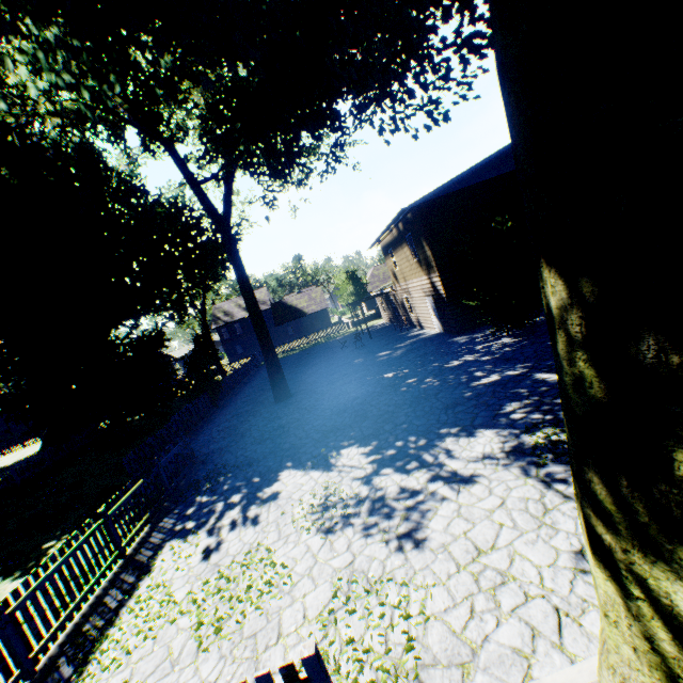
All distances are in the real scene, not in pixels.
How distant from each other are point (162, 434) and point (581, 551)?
1573 cm

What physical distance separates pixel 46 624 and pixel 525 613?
739 cm

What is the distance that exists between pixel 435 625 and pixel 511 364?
8764mm

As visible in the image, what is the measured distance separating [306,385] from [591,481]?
1713 centimetres

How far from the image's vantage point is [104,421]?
30109 mm

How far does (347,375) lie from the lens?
59.3ft

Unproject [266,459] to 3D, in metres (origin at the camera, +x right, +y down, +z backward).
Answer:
(-2.33, 3.65, -10.56)

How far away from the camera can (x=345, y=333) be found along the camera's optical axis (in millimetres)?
40156

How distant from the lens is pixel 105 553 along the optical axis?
7.27 meters

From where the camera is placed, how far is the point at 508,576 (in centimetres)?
412

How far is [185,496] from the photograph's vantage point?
9.97 metres

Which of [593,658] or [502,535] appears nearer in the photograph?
[593,658]

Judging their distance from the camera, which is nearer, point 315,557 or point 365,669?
point 365,669

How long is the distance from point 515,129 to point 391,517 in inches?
228

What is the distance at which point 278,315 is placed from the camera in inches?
2534

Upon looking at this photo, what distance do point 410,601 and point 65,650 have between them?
5.81 metres

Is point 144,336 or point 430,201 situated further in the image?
point 144,336

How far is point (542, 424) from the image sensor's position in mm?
6953

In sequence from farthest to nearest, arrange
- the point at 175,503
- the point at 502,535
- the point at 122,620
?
the point at 175,503
the point at 122,620
the point at 502,535

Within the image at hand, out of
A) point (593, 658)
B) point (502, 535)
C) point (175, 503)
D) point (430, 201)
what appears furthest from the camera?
point (430, 201)

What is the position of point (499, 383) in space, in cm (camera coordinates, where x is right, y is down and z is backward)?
(457, 122, -984)

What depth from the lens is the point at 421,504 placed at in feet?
19.6

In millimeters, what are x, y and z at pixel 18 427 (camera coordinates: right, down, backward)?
(-54208, 14426, -57344)
